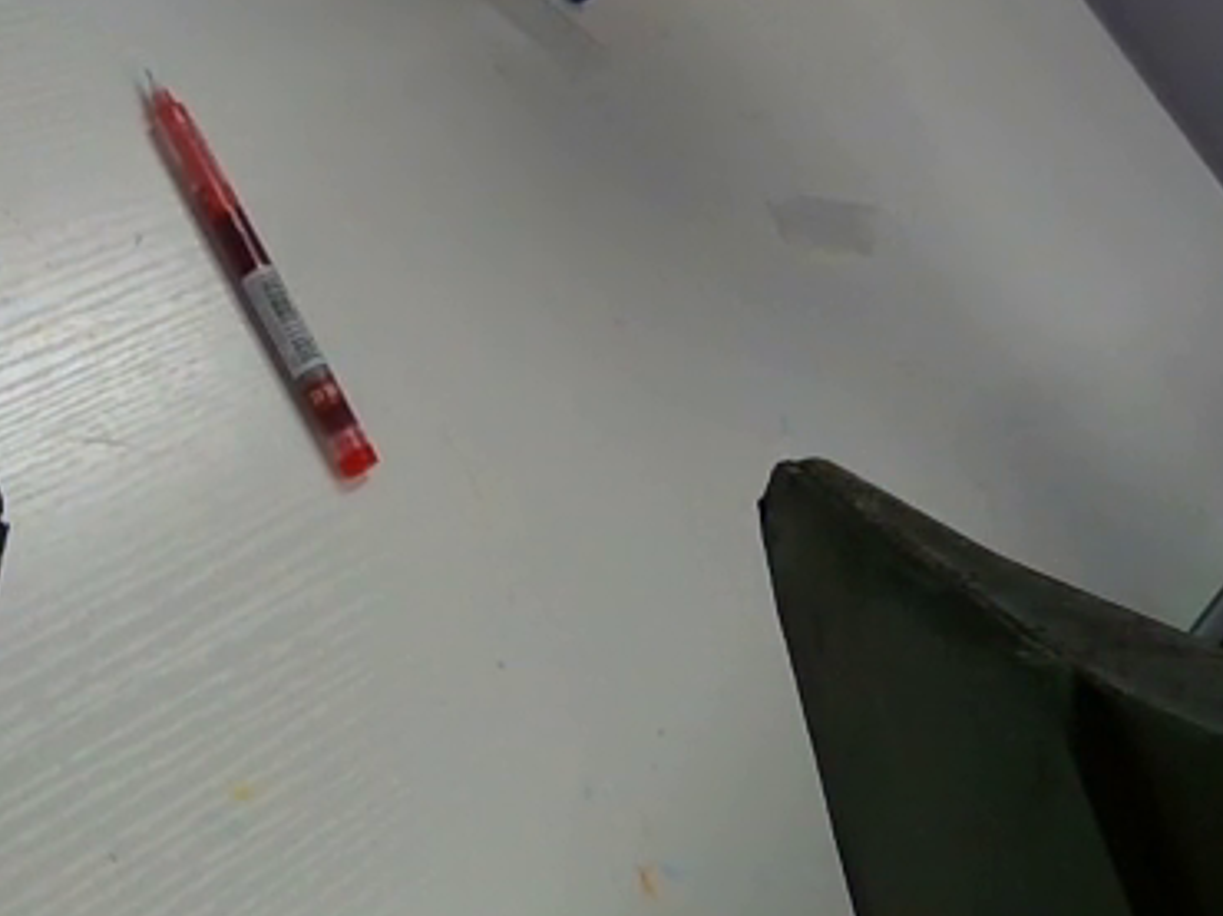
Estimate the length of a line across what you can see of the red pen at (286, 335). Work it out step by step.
Physical size ≈ 12.4 cm
Edge pixels: (148, 77), (362, 475)
Size in pixels = sqrt((362 - 148)^2 + (475 - 77)^2) = 452 px
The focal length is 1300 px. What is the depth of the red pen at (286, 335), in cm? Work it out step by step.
Distance = focal length * physical size / size in pixels = 1300 * 12.4 / 452 = 35.7 cm
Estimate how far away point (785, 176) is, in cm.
46.7
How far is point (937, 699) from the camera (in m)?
0.105
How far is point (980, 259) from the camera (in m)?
0.502
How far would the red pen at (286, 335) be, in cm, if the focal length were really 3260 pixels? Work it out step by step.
Distance = focal length * physical size / size in pixels = 3260 * 12.4 / 452 = 89.4 cm
